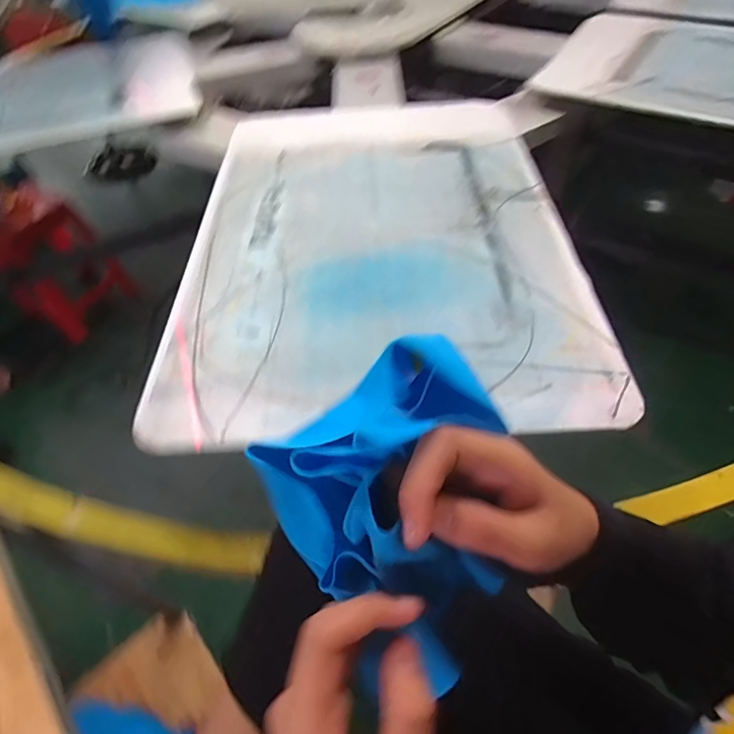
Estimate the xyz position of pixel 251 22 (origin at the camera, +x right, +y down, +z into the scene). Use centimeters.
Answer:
(-37.5, -112.0, 149.8)

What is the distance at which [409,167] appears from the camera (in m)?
0.875

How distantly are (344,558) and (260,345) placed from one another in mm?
419

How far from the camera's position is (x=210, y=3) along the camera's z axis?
4.847ft

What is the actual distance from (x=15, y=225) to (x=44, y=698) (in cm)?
175.9

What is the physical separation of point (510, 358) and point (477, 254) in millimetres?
201

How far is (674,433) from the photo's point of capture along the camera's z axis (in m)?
1.484

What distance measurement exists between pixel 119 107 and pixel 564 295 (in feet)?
3.832

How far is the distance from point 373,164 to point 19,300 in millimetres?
1514

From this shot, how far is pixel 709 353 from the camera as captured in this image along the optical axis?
1569mm

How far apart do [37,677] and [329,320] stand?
48.4cm

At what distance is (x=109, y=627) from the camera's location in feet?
3.657

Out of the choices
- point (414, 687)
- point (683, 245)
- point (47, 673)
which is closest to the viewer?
point (414, 687)

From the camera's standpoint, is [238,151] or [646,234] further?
[646,234]

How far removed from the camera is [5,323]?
5.345 feet

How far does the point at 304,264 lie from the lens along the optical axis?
2.308ft

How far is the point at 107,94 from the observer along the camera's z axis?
3.836 feet

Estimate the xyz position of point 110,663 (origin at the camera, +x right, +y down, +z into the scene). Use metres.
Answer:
(-0.522, 0.602, 0.932)

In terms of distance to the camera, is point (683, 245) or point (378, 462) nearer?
point (378, 462)

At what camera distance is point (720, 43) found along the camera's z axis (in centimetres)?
124.8

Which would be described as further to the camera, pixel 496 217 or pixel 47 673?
pixel 496 217

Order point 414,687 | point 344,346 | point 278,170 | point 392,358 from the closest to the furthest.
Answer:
1. point 414,687
2. point 392,358
3. point 344,346
4. point 278,170

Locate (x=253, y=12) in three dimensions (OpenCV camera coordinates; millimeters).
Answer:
(-363, -1135, 1474)
